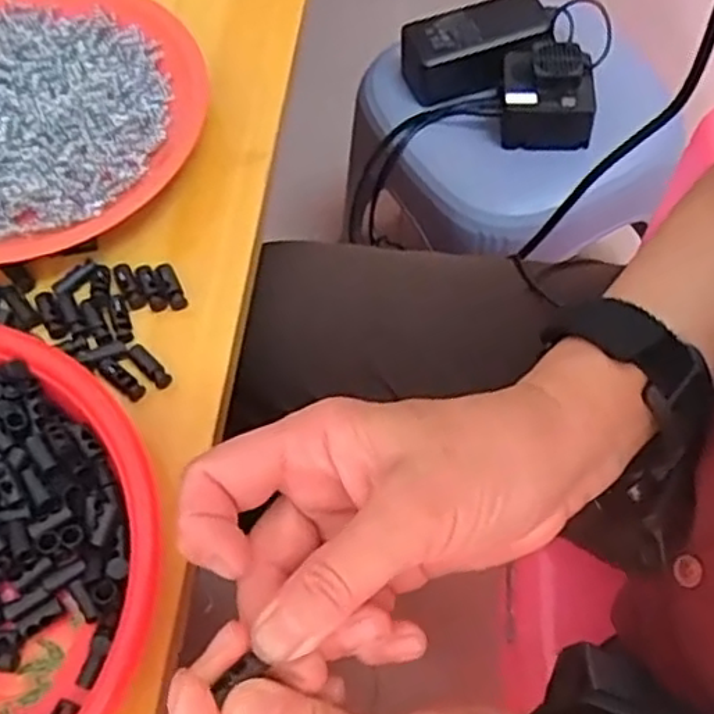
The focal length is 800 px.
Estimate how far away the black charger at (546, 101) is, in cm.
69.7
